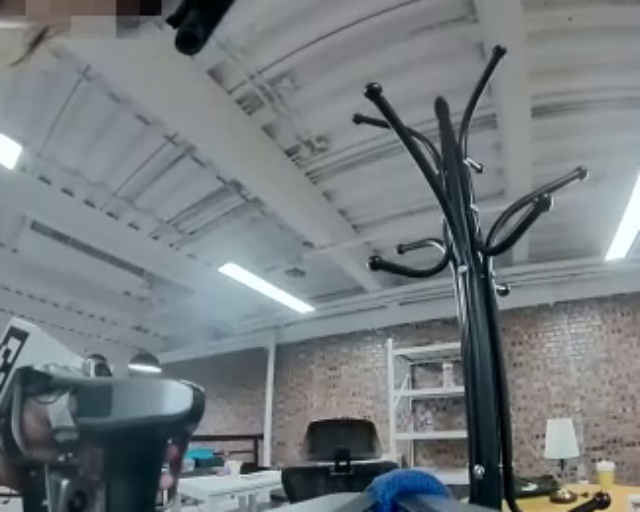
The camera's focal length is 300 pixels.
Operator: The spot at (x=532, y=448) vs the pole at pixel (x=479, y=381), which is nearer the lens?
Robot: The pole at pixel (x=479, y=381)
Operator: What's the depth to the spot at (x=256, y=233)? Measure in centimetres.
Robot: 311.7 cm
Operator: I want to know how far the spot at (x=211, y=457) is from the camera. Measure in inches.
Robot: 86.3 in
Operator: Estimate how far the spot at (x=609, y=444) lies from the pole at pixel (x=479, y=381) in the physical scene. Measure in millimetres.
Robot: 3274 mm
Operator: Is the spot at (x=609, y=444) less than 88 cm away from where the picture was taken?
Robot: No
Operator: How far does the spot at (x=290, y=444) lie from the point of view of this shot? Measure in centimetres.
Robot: 354.9 cm
